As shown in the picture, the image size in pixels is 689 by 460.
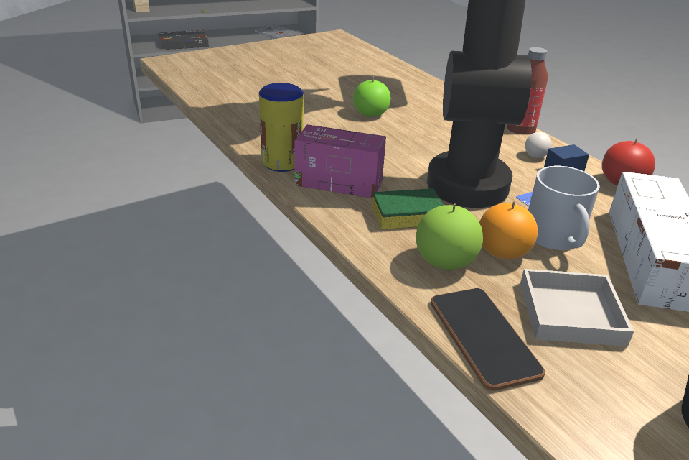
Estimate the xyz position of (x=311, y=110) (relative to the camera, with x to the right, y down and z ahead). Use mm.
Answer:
(-61, -224, 1165)

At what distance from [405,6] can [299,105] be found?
11.560ft

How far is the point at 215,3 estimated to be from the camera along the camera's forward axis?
8.181ft

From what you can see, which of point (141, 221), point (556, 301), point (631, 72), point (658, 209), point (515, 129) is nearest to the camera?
point (556, 301)

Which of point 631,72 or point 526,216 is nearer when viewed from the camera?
point 526,216

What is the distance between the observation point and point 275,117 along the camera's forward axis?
91.0cm

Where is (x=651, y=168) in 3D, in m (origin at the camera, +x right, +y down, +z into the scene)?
(0.459, -0.092, 0.930)

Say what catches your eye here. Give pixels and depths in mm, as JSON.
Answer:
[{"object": "can", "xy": [280, 124], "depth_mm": 916}, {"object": "box", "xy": [654, 238], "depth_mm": 731}]

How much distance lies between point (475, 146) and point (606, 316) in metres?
0.293

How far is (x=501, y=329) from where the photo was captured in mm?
678

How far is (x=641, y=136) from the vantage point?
2.591 m

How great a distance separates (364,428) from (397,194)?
64.5 centimetres

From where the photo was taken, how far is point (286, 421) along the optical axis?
1.320 metres

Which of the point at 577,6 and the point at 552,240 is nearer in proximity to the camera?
the point at 552,240

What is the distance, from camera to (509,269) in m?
0.781

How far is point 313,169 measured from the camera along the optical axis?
0.908 metres

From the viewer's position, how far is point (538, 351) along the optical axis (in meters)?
0.663

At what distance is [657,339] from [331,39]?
1.094 metres
